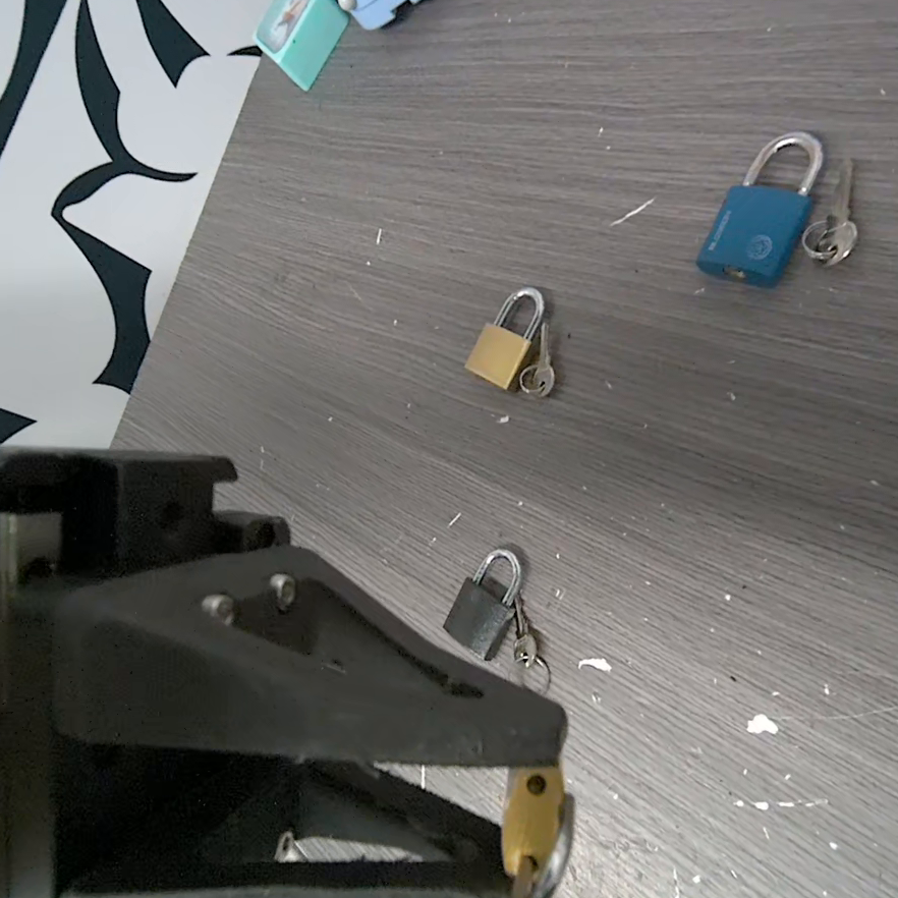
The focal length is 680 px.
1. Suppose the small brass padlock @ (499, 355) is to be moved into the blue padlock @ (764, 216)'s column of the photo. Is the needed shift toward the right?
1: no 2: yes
2
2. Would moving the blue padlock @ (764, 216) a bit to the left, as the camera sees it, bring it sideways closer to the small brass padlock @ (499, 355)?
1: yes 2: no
1
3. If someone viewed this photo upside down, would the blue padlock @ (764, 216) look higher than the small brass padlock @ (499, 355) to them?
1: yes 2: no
2
